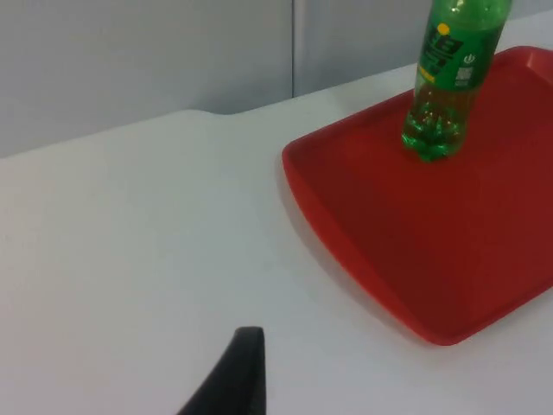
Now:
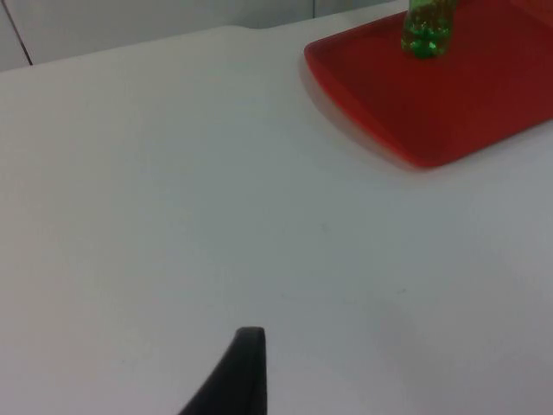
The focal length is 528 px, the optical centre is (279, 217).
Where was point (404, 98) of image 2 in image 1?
[410, 224]
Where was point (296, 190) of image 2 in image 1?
[275, 380]
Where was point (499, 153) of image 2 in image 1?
[535, 313]
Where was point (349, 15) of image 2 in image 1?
[337, 91]
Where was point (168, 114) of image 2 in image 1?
[110, 252]
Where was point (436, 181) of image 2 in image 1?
[457, 363]
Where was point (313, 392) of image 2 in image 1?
out of view
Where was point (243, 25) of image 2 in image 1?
[208, 107]
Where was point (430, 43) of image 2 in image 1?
[438, 145]
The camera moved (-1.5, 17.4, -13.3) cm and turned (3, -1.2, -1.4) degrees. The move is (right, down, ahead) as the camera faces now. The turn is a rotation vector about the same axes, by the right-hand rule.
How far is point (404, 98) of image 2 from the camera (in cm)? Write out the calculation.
Same point in image 1: (410, 224)
Lens distortion: small
With the camera's turn undone = (410, 224) rotated by (-3, 1.2, 1.4) degrees = (422, 255)
Shift in y = 255 - 98 = 157 px
Pixels from centre = 255 - 217 = 38 px
Depth = (focal length * move down - pixels from centre * move ahead) / shift = (528 * 17.4 - 38 * (-13.3)) / 157 = (9187.2 - (-505.4)) / 157 = 9692.6 / 157 = 61.7 cm
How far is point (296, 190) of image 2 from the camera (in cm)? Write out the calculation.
Same point in image 1: (275, 380)
Lens distortion: small
With the camera's turn undone = (275, 380) rotated by (-3, 1.2, 1.4) degrees = (282, 411)
Shift in y = 411 - 190 = 221 px
Pixels from centre = 411 - 217 = 194 px
Depth = (focal length * move down - pixels from centre * move ahead) / shift = (528 * 17.4 - 194 * (-13.3)) / 221 = (9187.2 - (-2580.2)) / 221 = 11767.4 / 221 = 53.2 cm
